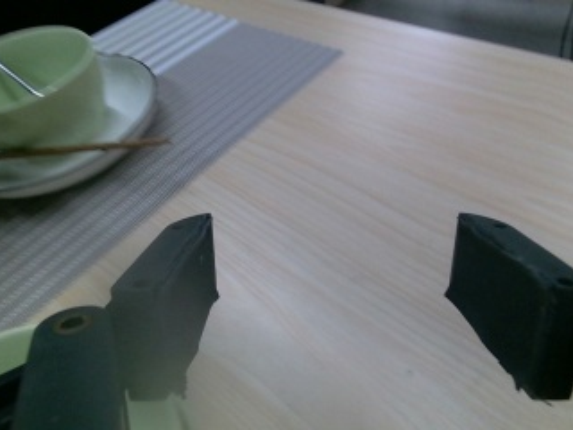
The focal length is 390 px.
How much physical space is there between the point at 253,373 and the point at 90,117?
0.787 ft

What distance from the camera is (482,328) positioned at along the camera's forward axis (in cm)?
8.7

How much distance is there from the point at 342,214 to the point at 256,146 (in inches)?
3.95

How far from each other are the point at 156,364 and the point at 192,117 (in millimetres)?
313

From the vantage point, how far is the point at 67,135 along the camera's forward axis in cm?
30.5

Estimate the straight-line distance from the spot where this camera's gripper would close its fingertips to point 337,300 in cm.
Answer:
12.2

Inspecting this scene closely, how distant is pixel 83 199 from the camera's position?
0.307m

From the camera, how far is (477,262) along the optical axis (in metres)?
0.088

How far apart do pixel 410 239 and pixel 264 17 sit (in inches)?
13.79

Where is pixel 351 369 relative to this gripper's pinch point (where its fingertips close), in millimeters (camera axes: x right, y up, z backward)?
(21, -74, -87)

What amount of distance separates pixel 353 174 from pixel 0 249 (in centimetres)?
26.1

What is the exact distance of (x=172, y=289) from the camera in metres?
0.073

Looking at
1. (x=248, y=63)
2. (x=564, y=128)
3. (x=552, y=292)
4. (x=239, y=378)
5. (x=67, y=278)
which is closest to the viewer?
(x=552, y=292)

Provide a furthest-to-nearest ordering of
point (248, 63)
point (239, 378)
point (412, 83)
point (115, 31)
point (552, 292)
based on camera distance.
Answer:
point (115, 31) > point (248, 63) > point (412, 83) > point (239, 378) > point (552, 292)

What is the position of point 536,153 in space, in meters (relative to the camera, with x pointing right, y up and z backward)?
(0.181, 0.045, -0.273)

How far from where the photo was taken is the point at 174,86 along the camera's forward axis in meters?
0.392

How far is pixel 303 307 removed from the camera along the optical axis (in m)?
0.225

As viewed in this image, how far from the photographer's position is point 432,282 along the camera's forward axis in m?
0.223

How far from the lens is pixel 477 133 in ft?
0.965

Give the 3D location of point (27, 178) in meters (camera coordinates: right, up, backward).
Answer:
(-0.205, 0.029, -0.314)

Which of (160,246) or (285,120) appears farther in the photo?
(285,120)

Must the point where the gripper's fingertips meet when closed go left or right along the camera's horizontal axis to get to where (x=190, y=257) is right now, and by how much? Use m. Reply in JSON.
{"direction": "left", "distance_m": 0.033}

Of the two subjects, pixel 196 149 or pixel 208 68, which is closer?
pixel 196 149

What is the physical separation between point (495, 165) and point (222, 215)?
0.646ft

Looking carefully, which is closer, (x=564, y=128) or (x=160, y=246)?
(x=160, y=246)

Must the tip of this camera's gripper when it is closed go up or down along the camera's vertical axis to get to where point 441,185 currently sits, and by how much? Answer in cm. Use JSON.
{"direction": "up", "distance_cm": 2.7}

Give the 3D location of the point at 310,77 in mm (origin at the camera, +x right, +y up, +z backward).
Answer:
(23, 131, -370)
